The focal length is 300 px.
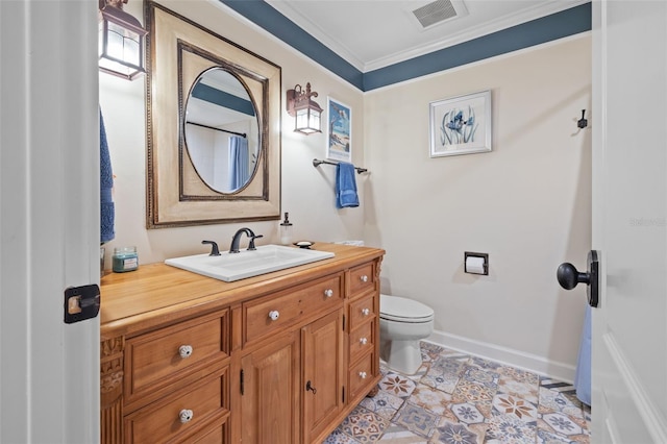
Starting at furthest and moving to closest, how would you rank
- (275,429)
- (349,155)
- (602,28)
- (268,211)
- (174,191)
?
1. (349,155)
2. (268,211)
3. (174,191)
4. (275,429)
5. (602,28)

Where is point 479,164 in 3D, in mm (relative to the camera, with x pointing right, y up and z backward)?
(1127, 445, -2281)

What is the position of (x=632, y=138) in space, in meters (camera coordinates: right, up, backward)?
(0.47, 0.13, -0.46)

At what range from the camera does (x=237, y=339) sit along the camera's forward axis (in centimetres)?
101

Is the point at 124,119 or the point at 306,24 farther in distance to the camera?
the point at 306,24

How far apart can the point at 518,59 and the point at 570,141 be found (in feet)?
2.28

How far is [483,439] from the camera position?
59.9 inches

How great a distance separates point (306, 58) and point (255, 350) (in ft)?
6.52

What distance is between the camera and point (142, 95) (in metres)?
1.30

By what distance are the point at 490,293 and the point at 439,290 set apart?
0.38 metres

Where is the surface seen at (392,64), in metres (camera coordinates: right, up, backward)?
(0.53, 1.41, -2.65)

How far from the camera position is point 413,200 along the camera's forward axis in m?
2.60

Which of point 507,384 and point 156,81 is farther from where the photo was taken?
point 507,384

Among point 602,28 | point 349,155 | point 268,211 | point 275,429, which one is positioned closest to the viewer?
point 602,28

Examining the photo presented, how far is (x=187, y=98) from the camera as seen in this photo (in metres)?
1.47

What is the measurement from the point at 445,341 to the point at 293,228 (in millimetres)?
1582

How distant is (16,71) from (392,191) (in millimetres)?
2511

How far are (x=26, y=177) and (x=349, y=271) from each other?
1.31m

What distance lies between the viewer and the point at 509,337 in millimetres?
2201

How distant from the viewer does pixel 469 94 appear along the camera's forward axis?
2.29 meters

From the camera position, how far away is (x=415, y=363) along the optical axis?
2133mm

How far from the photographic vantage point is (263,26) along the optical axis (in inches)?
72.3

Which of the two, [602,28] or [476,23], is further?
[476,23]
